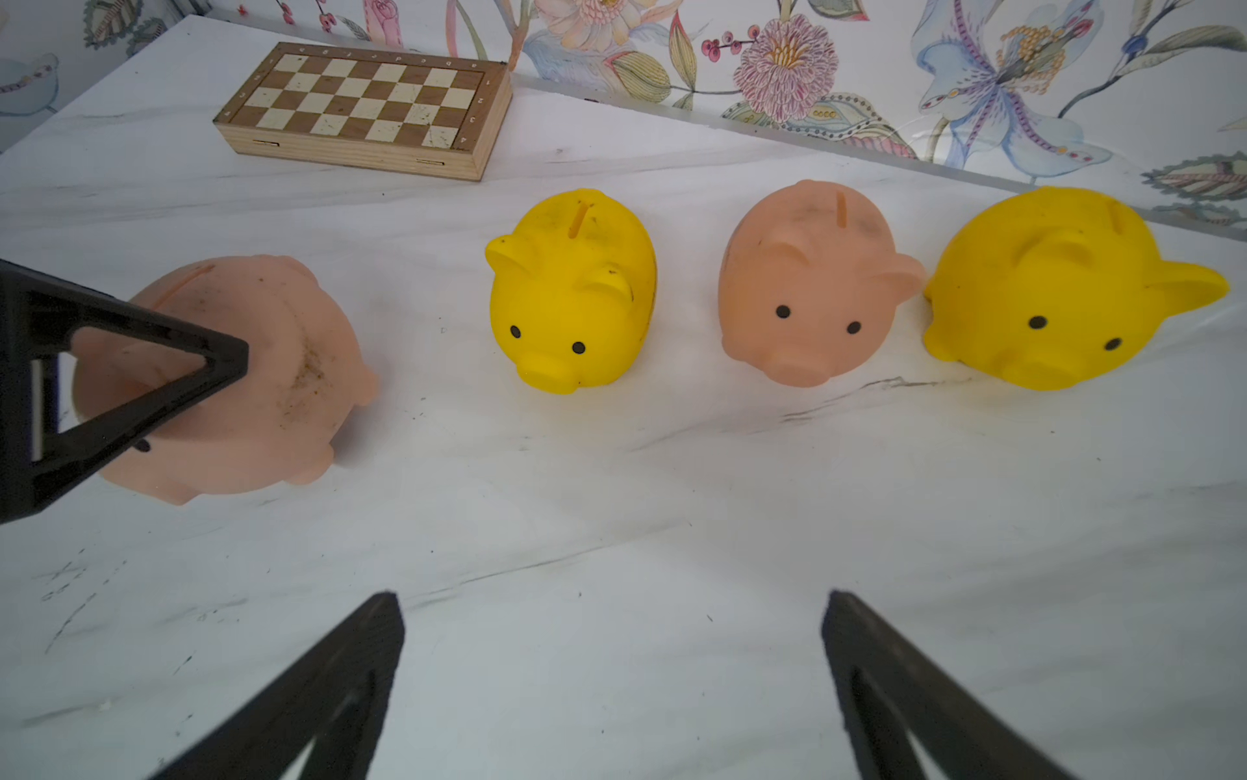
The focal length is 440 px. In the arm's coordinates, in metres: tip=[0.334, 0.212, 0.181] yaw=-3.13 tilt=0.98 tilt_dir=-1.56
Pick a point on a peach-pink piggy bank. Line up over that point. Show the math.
Peach-pink piggy bank: at (816, 280)
Where the gripper would land: (611, 634)
Error right in the image: about 0.107 m
Error up in the image: about 0.150 m
Image right, in the arm's axes = (cos(yaw), sin(yaw)) = (cos(-3.13), sin(-3.13)) = (-1.000, -0.012)
Image up, in the arm's axes = (-sin(yaw), cos(yaw)) = (0.012, -1.000)
Move = error right * image right + error up * image up = 0.107 * (-1.000, -0.012) + 0.150 * (0.012, -1.000) = (-0.105, -0.151) m
Target = tip + move = (0.334, 0.212) + (-0.105, -0.151) = (0.229, 0.061) m
Length of the move = sqrt((-0.105)^2 + (-0.151)^2) = 0.184 m
Lined up to begin with (within 0.02 m)? 0.184 >= 0.02, so no
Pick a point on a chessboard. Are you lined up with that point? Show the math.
Chessboard: at (409, 112)
Where the gripper would land: (611, 634)
Error right in the image: about -0.183 m
Error up in the image: about 0.380 m
Image right, in the arm's axes = (cos(yaw), sin(yaw)) = (cos(-3.13), sin(-3.13)) = (-1.000, -0.012)
Image up, in the arm's axes = (-sin(yaw), cos(yaw)) = (0.012, -1.000)
Move = error right * image right + error up * image up = -0.183 * (-1.000, -0.012) + 0.380 * (0.012, -1.000) = (0.188, -0.378) m
Target = tip + move = (0.334, 0.212) + (0.188, -0.378) = (0.522, -0.166) m
Length of the move = sqrt(0.188^2 + (-0.378)^2) = 0.422 m
Lined up (within 0.02 m)? 0.422 >= 0.02, so no
